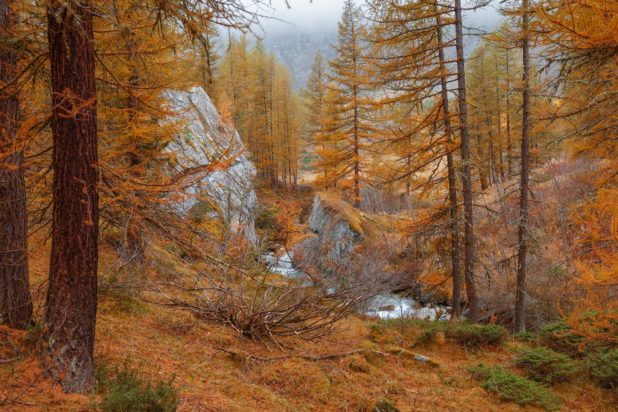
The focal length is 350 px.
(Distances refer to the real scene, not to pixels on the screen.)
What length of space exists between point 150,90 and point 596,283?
532 cm

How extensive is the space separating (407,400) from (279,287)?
2.82 metres

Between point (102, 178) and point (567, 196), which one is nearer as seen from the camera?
point (102, 178)

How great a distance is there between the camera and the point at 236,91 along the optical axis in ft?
104

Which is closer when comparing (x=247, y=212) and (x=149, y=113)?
(x=149, y=113)

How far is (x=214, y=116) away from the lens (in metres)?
17.0

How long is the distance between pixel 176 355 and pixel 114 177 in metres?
2.52

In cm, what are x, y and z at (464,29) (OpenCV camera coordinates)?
(437, -496, 963)

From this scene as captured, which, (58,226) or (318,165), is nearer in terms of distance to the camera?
(58,226)

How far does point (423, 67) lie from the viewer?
8644 mm

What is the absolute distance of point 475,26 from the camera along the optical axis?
26.8 ft

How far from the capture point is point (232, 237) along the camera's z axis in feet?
28.0

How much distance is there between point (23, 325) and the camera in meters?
3.91

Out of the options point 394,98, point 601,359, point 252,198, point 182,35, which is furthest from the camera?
point 252,198

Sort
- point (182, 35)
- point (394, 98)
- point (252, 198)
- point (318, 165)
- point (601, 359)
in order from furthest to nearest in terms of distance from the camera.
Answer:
1. point (318, 165)
2. point (252, 198)
3. point (394, 98)
4. point (601, 359)
5. point (182, 35)

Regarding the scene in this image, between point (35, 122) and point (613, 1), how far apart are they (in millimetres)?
5502

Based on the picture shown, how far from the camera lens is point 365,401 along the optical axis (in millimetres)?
4322

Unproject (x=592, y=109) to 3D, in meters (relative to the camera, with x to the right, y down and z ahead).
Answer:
(6.00, -2.05, 7.09)

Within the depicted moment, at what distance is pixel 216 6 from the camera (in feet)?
10.2

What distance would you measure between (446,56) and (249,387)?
8810 millimetres

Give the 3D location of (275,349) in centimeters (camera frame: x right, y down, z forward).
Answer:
(-52, 229, 558)

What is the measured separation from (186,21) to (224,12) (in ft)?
1.13

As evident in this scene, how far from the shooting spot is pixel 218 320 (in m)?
5.81
